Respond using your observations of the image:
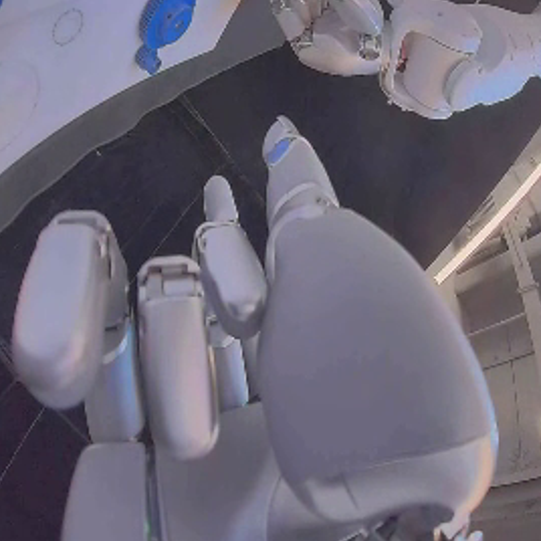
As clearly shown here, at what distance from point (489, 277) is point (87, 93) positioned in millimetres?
3118

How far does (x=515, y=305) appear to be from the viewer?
1.988m

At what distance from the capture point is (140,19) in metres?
0.177

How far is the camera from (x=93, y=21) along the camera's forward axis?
13.6cm

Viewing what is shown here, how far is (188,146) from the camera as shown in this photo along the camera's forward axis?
0.864 m

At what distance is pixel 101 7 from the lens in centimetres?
13.3

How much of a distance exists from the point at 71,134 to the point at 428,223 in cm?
128.3

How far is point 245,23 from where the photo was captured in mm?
367

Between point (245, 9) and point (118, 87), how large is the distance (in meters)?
0.223

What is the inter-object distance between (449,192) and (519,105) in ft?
1.789

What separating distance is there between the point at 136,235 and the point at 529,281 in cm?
284.0

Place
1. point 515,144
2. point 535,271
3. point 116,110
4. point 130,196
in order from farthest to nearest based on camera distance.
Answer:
1. point 535,271
2. point 515,144
3. point 130,196
4. point 116,110

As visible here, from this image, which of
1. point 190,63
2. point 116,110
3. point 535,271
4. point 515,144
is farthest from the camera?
point 535,271

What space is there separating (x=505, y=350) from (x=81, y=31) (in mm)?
3270

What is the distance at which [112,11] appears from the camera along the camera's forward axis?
0.144m

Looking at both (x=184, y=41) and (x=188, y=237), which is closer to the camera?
(x=184, y=41)

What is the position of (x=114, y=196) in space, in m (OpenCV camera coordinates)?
(-0.442, -0.156, 0.687)

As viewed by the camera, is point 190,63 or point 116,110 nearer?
point 116,110

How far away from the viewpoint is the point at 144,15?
0.173m

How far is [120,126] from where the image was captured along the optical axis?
0.292 meters

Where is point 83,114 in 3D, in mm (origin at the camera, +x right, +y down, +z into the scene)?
(-181, -113, 208)

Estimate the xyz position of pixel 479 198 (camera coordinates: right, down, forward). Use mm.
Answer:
(1000, -259, 1043)

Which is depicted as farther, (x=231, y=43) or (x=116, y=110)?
(x=231, y=43)
